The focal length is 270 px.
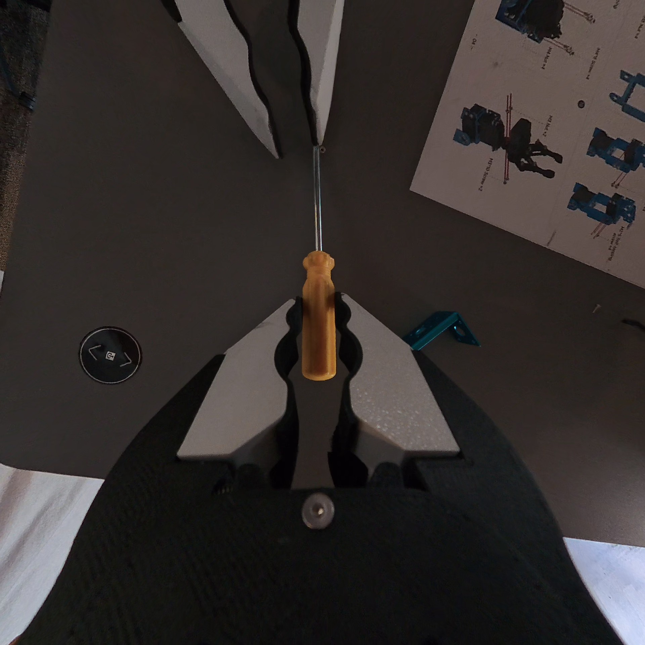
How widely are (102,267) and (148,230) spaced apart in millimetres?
35

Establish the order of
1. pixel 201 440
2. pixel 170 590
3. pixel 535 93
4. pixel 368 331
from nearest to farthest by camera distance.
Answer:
pixel 170 590 < pixel 201 440 < pixel 368 331 < pixel 535 93

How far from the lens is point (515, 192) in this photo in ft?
0.609

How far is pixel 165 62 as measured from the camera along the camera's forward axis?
159mm

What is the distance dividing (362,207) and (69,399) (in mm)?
216

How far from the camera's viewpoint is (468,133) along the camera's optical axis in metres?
0.180

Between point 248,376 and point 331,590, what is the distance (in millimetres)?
56

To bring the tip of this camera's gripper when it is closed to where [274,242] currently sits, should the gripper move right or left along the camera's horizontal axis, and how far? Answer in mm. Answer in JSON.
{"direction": "left", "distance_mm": 28}

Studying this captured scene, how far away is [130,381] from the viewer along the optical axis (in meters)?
0.166

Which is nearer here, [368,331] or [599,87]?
[368,331]

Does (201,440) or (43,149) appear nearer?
(201,440)

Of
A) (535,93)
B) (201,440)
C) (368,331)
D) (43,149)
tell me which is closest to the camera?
(201,440)

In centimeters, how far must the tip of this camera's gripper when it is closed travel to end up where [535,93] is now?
20.5

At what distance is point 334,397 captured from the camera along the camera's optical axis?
0.591 feet

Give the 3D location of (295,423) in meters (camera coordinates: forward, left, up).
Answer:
(0.170, 0.017, -0.064)

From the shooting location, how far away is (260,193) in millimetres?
169

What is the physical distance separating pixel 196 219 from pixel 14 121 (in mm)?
1690

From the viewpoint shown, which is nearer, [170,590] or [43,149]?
[170,590]

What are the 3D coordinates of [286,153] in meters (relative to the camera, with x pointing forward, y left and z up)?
(0.169, 0.023, 0.105)

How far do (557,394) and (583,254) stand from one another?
0.102 meters

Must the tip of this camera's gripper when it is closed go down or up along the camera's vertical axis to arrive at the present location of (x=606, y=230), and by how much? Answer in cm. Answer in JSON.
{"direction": "up", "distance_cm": 5.3}

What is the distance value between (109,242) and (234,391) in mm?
146

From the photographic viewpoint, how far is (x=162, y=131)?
6.33 inches

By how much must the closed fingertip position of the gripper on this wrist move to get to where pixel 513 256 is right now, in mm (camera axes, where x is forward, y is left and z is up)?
(35, -134, 33)

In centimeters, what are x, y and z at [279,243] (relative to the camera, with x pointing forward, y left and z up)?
(17.1, 2.7, 5.0)

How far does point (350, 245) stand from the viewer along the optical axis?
0.578 feet

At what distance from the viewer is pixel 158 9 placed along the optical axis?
15.7 cm
